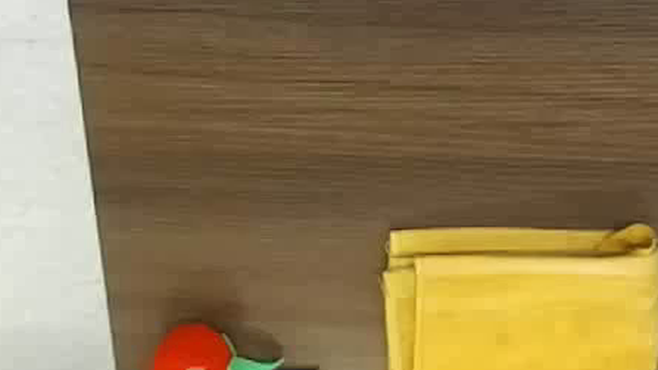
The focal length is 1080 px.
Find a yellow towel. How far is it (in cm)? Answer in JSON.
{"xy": [518, 305], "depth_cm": 68.8}
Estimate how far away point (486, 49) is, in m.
0.62
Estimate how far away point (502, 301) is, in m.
0.69
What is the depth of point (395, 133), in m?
0.64
